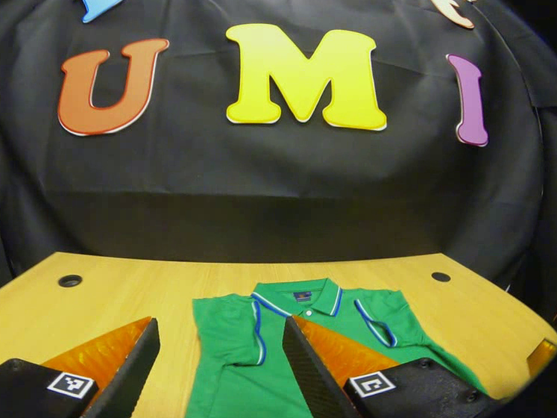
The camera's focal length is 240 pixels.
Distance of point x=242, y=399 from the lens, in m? 0.174
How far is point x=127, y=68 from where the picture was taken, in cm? 39.0
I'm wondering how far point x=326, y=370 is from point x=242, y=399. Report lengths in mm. 182
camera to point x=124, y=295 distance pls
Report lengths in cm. 35.1
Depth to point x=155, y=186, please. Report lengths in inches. 17.0
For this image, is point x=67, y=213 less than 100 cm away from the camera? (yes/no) Yes
